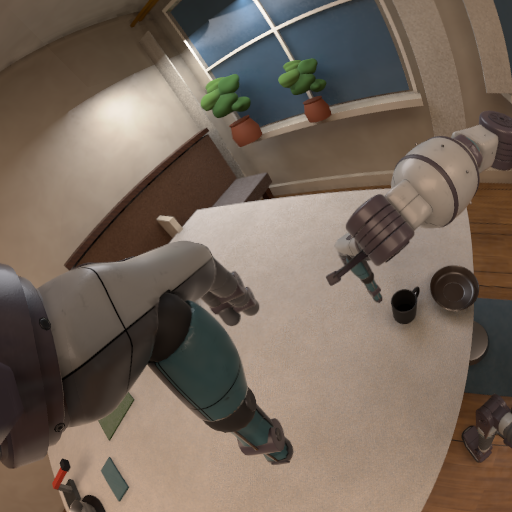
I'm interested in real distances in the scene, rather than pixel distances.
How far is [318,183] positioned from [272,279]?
80.63 inches

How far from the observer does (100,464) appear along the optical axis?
684 millimetres

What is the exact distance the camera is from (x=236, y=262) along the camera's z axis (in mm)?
1220

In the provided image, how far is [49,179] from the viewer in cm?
142.6

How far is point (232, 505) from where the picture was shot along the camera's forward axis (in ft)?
1.46

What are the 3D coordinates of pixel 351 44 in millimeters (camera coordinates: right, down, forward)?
(702, -1554, 1270)

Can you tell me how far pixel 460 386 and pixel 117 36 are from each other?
11.168 feet

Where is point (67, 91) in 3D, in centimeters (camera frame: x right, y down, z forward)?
(-162.5, -141.8, 137.5)

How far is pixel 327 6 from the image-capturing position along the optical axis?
3.515 ft

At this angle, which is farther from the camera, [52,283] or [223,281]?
[223,281]

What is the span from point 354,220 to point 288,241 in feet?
2.63

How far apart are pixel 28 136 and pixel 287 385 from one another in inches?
93.33

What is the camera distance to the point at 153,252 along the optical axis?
4.40 inches

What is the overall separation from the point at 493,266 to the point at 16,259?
3.42 metres

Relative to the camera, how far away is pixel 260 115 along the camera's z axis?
7.170 feet

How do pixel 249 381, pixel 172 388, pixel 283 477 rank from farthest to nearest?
pixel 249 381, pixel 283 477, pixel 172 388

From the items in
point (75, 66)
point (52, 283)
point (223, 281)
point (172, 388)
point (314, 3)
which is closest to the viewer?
point (52, 283)

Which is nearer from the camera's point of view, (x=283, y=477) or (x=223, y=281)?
(x=223, y=281)

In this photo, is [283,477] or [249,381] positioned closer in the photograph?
[283,477]

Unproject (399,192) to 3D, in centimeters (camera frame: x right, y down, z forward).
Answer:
(21.3, -9.4, 32.1)

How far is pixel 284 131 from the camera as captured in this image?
203.0 cm

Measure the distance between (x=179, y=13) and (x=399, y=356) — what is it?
2948mm

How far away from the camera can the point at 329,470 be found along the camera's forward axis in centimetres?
43.4
